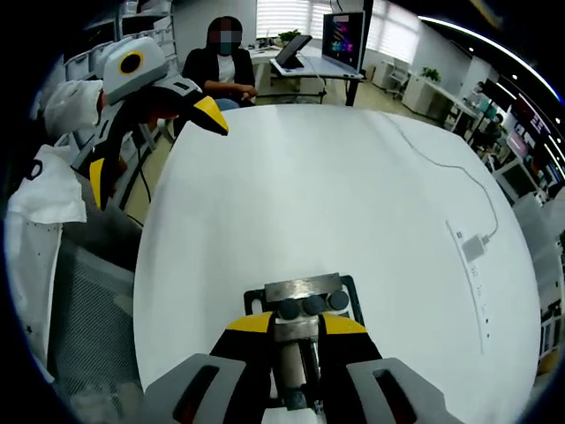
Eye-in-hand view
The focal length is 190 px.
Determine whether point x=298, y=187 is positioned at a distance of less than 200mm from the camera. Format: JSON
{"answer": false}
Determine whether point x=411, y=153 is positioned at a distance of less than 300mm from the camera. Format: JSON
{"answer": false}
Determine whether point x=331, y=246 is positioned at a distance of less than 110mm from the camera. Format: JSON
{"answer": false}
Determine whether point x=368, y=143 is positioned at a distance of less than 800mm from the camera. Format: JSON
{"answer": true}
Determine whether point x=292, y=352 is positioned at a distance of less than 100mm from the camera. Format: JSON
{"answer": false}
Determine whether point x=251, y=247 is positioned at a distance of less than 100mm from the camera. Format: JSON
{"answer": false}
